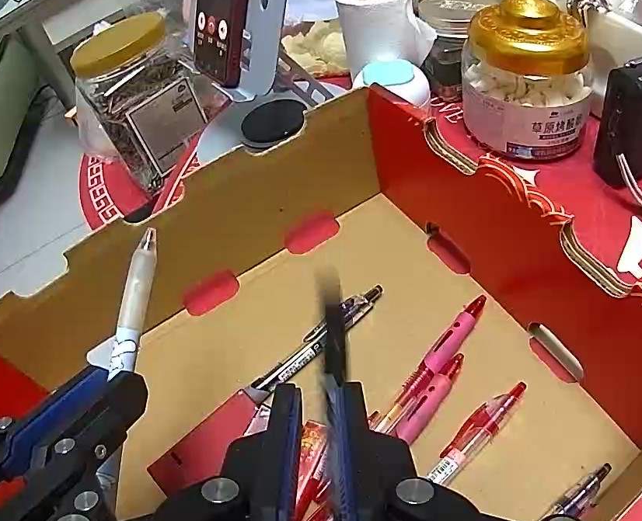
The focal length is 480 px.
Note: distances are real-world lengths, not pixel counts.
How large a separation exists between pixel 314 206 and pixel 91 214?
362mm

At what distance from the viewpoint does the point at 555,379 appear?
0.22 metres

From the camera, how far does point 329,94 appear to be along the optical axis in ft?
1.36

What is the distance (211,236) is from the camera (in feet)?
0.93

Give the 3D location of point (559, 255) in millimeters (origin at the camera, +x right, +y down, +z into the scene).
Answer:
(103, -3, 190)

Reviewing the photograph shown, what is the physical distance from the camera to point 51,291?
24.4 centimetres

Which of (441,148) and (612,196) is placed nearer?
(441,148)

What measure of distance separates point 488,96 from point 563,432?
0.22m

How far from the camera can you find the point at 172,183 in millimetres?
399

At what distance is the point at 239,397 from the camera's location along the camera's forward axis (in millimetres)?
233

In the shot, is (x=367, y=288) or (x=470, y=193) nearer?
(x=470, y=193)

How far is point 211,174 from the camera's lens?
10.17 inches

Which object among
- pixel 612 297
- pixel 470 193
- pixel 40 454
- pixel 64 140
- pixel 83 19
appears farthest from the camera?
pixel 64 140

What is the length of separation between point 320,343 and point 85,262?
0.14 m

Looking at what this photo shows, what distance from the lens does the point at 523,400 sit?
0.22 metres

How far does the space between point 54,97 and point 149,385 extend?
196.0cm

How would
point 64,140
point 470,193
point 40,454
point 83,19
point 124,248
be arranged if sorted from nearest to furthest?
point 40,454, point 470,193, point 124,248, point 83,19, point 64,140

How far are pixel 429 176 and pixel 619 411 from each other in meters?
0.16

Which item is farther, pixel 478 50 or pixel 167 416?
pixel 478 50

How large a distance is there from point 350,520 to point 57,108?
2.01 metres

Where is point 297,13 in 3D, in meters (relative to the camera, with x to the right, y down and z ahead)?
(-0.022, -0.238, 0.418)

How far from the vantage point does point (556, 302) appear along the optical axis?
8.18 inches

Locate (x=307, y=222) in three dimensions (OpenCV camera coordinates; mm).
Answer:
(-9, -25, 316)
